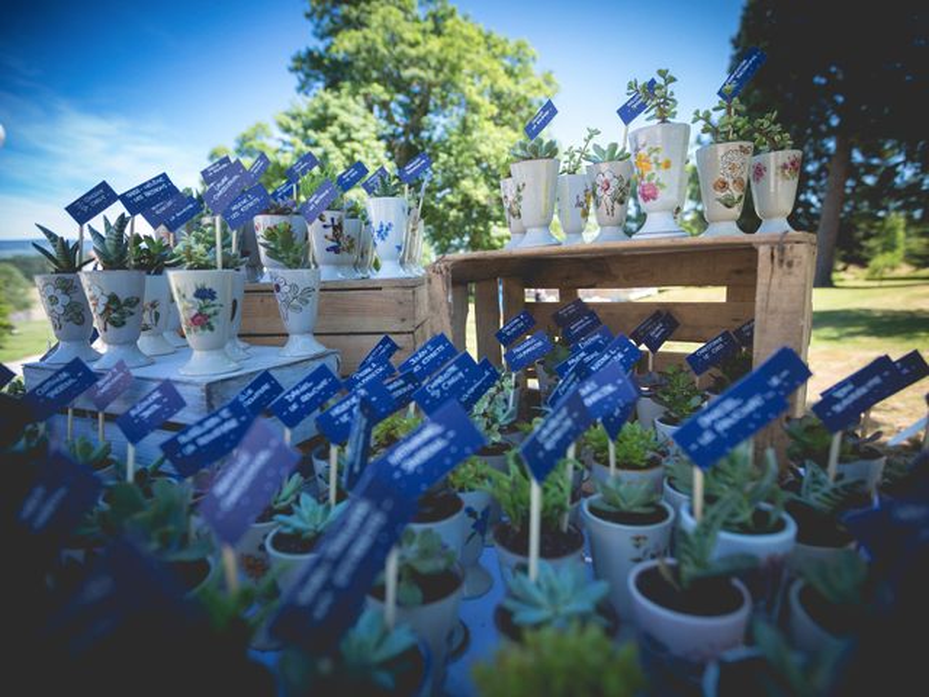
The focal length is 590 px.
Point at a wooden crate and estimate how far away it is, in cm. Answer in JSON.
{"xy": [642, 265], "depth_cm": 87.1}
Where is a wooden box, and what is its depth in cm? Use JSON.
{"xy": [347, 317], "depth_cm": 84.2}
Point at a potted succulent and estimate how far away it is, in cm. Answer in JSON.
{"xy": [659, 159], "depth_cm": 62.0}
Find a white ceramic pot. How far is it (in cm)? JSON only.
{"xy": [688, 625], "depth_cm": 38.3}
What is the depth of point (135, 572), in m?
0.325
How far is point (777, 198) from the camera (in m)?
0.606
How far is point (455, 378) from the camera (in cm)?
57.1
